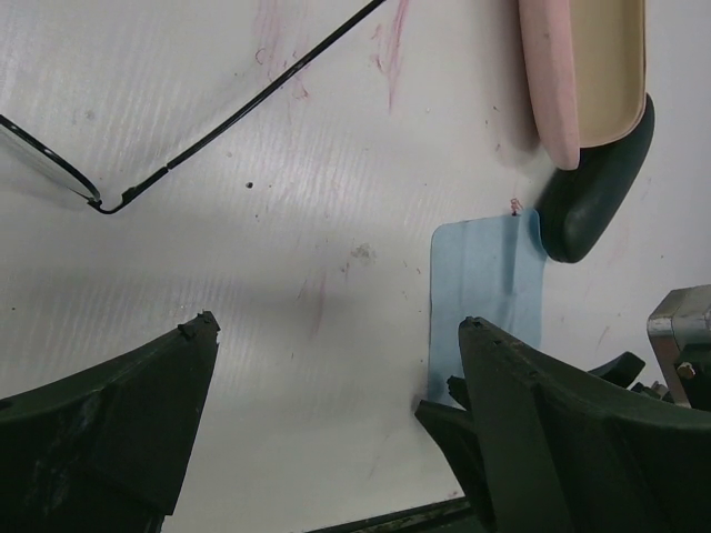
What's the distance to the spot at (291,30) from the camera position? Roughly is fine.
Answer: around 19 cm
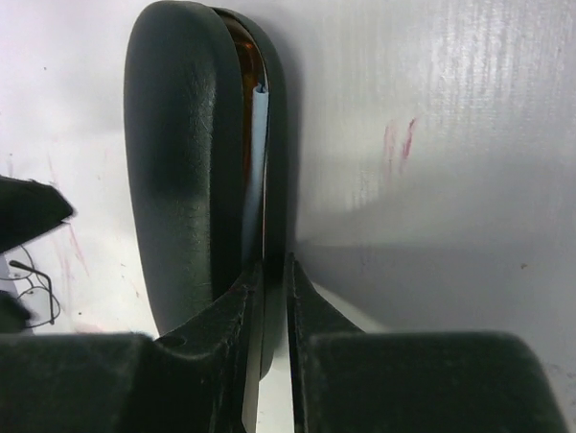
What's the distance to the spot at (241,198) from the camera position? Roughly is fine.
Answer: around 12 cm
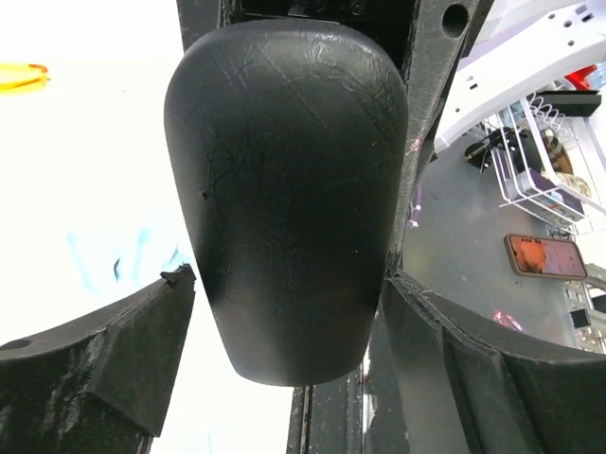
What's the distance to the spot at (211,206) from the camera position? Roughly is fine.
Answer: around 10 cm
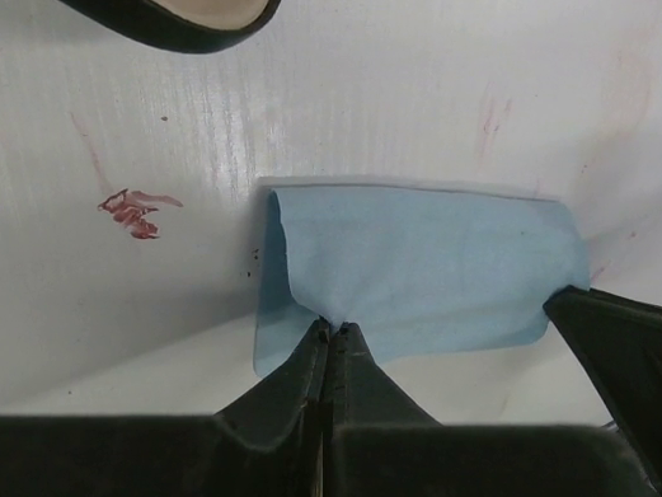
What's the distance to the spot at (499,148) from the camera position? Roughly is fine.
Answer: around 18 cm
